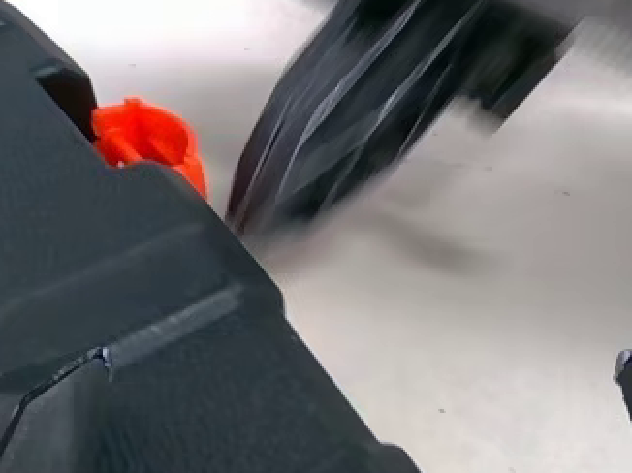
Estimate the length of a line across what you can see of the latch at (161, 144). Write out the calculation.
Physical size ≈ 2.6 cm
Edges: (91, 118), (202, 159)
Size in pixels = √((202 − 91)² + (159 − 118)²) = 118 px
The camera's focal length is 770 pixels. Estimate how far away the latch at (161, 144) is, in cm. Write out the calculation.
Depth = focal length × physical size ÷ size in pixels = 770 × 2.6 ÷ 118 = 17.0 cm
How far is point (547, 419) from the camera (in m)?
0.17
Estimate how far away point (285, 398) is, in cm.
12.1
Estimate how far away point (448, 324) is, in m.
0.18
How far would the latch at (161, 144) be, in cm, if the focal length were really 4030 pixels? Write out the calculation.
Depth = focal length × physical size ÷ size in pixels = 4030 × 2.6 ÷ 118 = 88.8 cm
